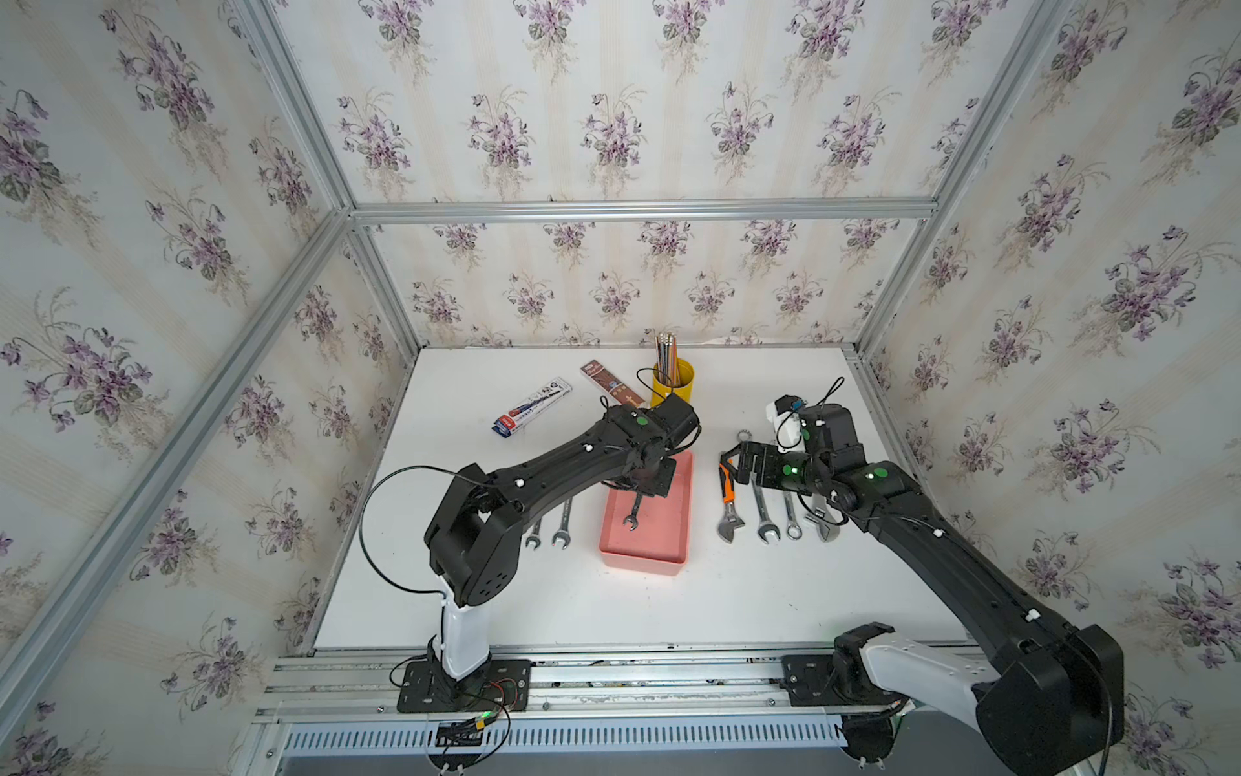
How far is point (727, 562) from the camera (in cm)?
89.4
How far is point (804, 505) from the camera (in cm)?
69.3
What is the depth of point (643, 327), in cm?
123.4
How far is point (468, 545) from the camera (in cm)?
49.8
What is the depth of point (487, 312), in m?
1.183
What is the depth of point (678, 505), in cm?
94.2
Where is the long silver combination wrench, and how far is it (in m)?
(768, 526), 0.919 m
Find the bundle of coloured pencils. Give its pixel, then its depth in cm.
(668, 348), 101.5 cm
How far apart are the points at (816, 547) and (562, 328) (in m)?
0.771
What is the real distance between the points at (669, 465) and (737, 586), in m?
0.274
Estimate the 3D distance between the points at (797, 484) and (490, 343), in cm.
87.5
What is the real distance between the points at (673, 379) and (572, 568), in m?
0.442
